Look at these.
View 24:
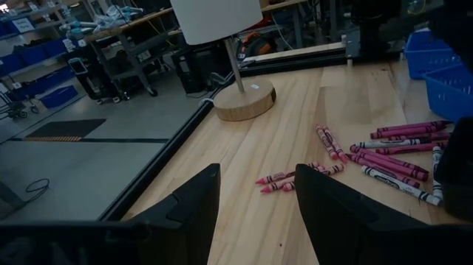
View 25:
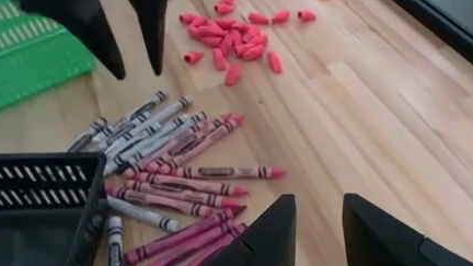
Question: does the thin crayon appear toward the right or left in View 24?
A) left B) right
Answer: B

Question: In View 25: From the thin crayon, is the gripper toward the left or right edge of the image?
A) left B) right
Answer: B

